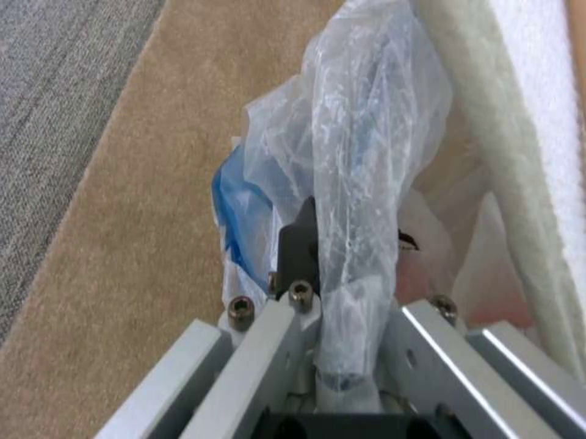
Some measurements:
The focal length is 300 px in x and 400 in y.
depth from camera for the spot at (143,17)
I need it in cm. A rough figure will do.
about 54cm

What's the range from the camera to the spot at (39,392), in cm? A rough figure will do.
about 32cm

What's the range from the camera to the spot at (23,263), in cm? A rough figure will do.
about 36cm

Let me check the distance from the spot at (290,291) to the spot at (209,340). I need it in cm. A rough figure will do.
about 3cm

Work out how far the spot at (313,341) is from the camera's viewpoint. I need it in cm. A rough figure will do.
about 10cm

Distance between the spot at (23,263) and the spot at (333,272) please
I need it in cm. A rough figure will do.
about 43cm

